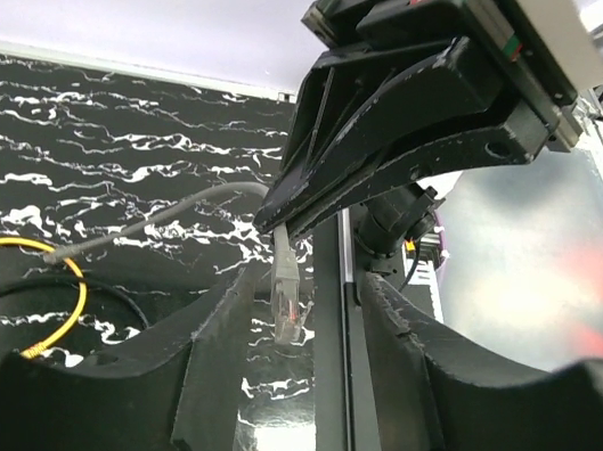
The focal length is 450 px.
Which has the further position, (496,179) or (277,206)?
(496,179)

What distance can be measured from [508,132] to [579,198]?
0.749 meters

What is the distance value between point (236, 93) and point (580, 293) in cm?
60.7

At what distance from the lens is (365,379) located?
0.513 m

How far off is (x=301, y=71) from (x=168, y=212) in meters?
0.360

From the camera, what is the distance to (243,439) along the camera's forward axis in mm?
455

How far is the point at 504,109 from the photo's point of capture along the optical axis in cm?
13.7

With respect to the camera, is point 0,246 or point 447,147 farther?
point 0,246

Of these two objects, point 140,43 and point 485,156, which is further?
point 140,43

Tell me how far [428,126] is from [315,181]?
0.051 m

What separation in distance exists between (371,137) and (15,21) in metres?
0.740

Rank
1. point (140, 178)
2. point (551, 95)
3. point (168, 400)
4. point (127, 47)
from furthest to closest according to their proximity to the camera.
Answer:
point (127, 47)
point (140, 178)
point (551, 95)
point (168, 400)

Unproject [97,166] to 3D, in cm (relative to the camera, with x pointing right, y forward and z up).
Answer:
(-26.4, 58.0, 7.6)

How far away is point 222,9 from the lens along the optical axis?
662 millimetres

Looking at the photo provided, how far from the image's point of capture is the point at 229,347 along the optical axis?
113 millimetres

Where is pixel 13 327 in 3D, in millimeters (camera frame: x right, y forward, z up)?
(-298, 461, -105)

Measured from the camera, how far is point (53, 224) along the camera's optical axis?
1.727 ft

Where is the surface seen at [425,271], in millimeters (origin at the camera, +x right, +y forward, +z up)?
(171, 606, -63)

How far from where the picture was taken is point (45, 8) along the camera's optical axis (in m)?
0.658

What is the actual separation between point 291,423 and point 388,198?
0.872 ft

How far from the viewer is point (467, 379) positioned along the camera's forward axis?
6.0 centimetres

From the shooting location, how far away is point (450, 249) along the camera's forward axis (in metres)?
0.636

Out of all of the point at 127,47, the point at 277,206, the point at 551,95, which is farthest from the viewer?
the point at 127,47
